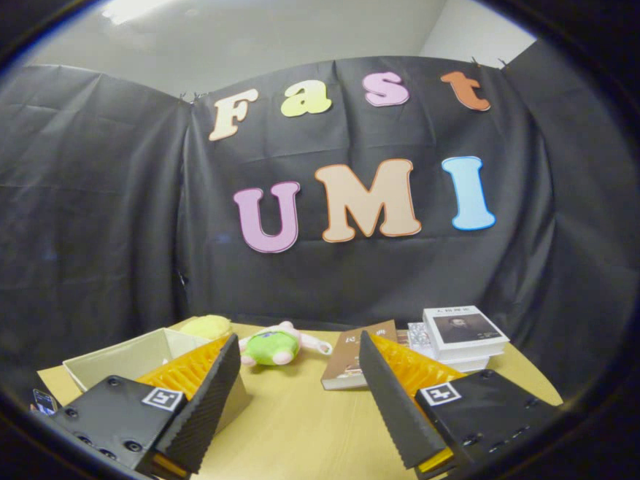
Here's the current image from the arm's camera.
1. Of the brown book at (x=349, y=357) and the pale storage box at (x=136, y=357), which has the smaller depth?
pale storage box
2. Quick check: how far is the pale storage box at (x=136, y=357) from the brown book at (x=349, y=357) (mm)?
457
3. Is pixel (x=265, y=381) or pixel (x=158, y=269) the nearer one?
pixel (x=265, y=381)
4. What distance is pixel (x=260, y=101) from the camera at (mm)?
1017
5. Estimate the camera's range to pixel (x=305, y=332). I need it in mm.
754
6. From this vantage point, how far off is pixel (x=246, y=89) (mm)?
1050
7. Pixel (x=465, y=295) is how far from pixel (x=265, y=381) (mm)?
737
8. For the log: distance between pixel (x=305, y=332) and pixel (x=260, y=101) (mm)?
1238
